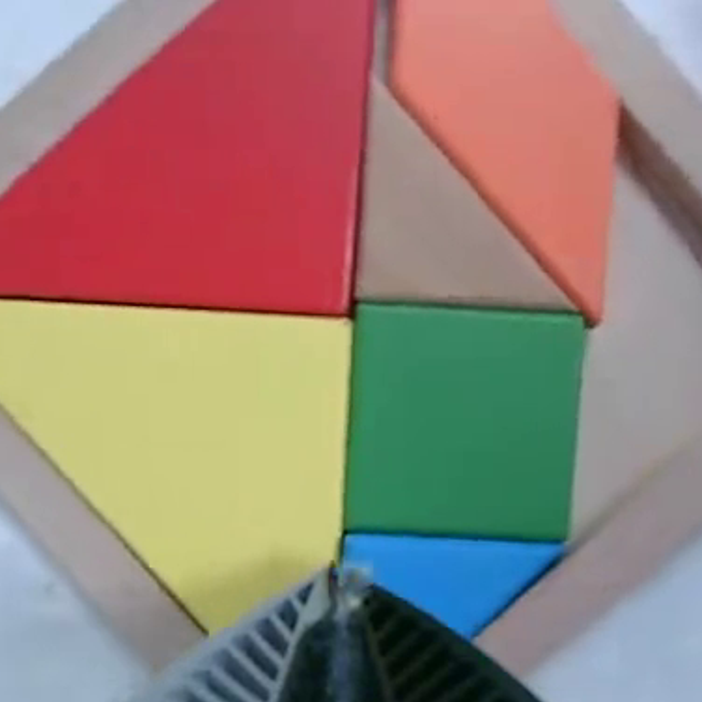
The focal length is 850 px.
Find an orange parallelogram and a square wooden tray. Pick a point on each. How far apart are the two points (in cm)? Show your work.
Orange parallelogram: pixel (508, 111), depth ≈ 11.8 cm
Square wooden tray: pixel (686, 491), depth ≈ 12.5 cm
Difference in the image plane ≈ 6.0 cm
Depth difference = 12.5 - 11.8 = 0.7 cm
Total distance = sqrt(difference in the image plane^2 + depth difference^2) = sqrt(6.0^2 + 0.7^2) = 6.0 cm
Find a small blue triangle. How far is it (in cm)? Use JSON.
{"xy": [449, 570], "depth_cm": 12.1}
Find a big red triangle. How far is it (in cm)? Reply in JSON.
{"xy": [204, 167], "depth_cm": 11.9}
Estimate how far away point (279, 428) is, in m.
0.120
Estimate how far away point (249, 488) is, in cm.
12.1
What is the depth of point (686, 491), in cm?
12.5
